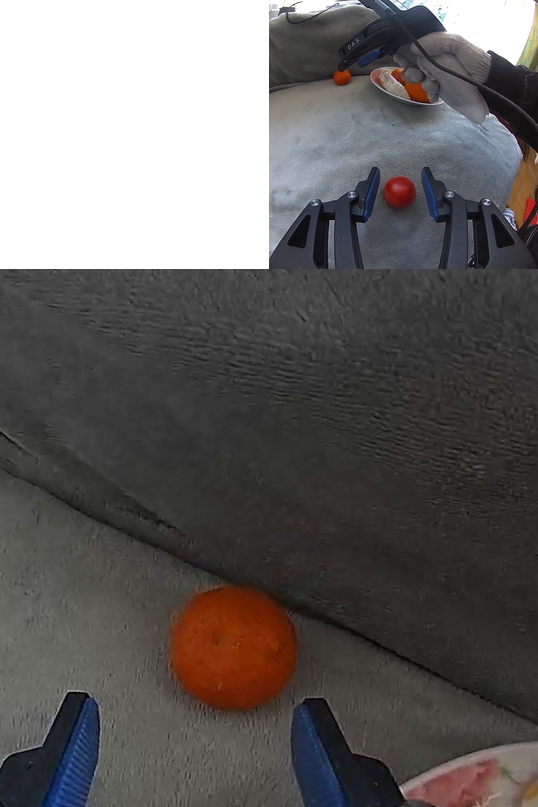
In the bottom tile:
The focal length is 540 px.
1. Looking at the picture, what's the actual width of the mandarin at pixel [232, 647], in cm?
4.1cm
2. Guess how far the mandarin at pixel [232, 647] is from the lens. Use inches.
6.4in
